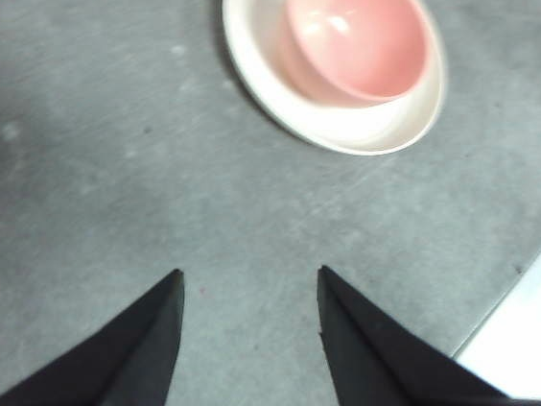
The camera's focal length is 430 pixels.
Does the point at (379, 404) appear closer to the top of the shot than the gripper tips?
no

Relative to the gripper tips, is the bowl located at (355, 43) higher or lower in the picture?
higher

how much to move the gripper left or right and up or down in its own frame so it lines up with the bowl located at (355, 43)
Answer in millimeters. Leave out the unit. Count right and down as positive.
(88, -46)

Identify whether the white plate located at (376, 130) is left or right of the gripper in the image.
right

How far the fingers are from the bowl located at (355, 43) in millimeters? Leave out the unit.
306

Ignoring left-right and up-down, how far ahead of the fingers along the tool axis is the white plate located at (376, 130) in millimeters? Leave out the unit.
244

